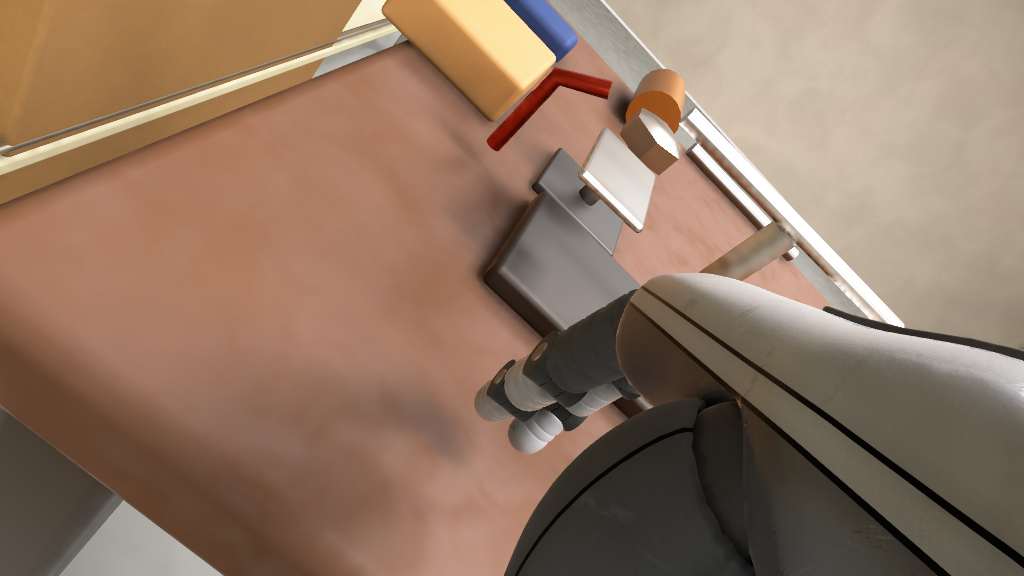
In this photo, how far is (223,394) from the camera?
18.5cm

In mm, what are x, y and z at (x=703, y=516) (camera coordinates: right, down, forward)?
(24, 28, 77)

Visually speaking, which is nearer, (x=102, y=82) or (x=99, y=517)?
(x=99, y=517)

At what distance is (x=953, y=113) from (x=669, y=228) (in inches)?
199.10

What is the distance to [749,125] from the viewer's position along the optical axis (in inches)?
190.16

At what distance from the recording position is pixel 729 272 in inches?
12.14

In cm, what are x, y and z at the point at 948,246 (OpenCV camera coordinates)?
(343.4, -32.6, 486.9)

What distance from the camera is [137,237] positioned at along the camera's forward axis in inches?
7.66

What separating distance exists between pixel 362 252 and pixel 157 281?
8.4 centimetres

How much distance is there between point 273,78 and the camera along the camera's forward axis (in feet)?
4.101

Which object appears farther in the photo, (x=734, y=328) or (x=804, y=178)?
(x=804, y=178)

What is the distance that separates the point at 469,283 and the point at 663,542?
22.4cm

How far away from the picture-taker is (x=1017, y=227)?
4665mm

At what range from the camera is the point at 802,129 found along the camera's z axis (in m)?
4.739

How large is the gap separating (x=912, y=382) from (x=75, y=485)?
28.1 cm

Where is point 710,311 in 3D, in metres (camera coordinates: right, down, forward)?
(0.033, 0.004, 0.104)

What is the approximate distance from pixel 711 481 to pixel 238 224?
0.645 ft

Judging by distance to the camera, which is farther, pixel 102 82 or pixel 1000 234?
pixel 1000 234

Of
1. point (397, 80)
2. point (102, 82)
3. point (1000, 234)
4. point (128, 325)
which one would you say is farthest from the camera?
point (1000, 234)

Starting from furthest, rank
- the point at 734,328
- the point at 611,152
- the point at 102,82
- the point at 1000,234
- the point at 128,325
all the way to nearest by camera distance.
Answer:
1. the point at 1000,234
2. the point at 102,82
3. the point at 611,152
4. the point at 128,325
5. the point at 734,328

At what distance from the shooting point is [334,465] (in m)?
0.196

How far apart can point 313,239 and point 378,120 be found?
10.4cm

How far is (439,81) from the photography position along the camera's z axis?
39.5 cm
